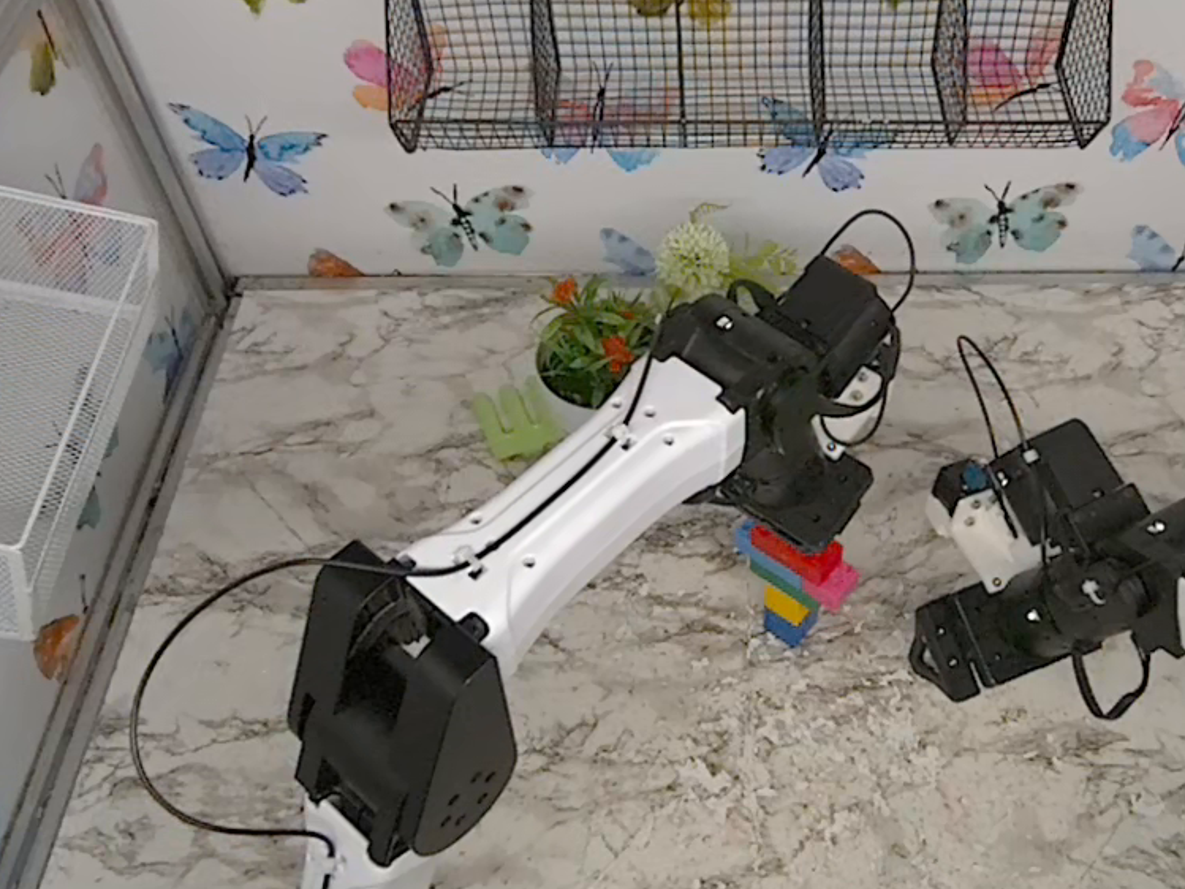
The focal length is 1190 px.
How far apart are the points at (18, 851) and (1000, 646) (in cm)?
76.2
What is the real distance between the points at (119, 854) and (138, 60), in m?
0.67
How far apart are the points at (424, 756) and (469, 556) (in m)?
0.09
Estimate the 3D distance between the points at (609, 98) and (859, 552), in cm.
48.1
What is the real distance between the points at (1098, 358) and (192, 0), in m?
0.89
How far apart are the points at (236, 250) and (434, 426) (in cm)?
32.5
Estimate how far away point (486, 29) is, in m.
1.01
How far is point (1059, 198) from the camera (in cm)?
120.3
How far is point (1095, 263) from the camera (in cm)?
127.2
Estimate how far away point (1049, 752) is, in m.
0.92
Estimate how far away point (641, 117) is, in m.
1.12
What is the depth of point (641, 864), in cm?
86.4
